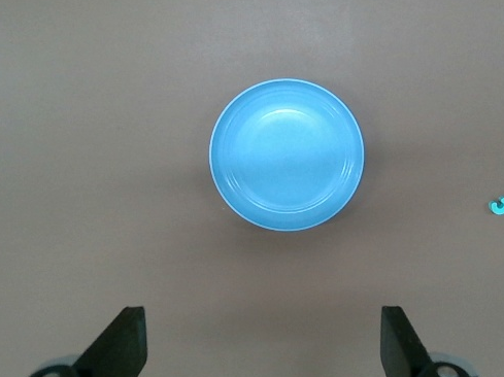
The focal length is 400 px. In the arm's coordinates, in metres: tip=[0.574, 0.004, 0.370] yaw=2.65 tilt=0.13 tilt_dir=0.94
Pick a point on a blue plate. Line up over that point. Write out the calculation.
Blue plate: pixel (288, 148)
Where the gripper would land: (286, 151)
Gap right in the image ≈ 0.001 m
Gap up in the image ≈ 0.003 m
Image right, in the arm's axes = (cos(yaw), sin(yaw)) = (cos(2.65), sin(2.65)) = (-0.882, 0.472)
Image up, in the arm's axes = (-sin(yaw), cos(yaw)) = (-0.472, -0.882)
Move = gap right × image right + gap up × image up = 0.001 × (-0.882, 0.472) + 0.003 × (-0.472, -0.882) = (-0.002, -0.002) m
Goal = tip + move = (0.574, 0.004) + (-0.002, -0.002) = (0.572, 0.002) m
Distance to move = √((-0.002)² + (-0.002)²) = 0.003 m
Already lined up (within 0.02 m)? 0.003 < 0.02, so yes
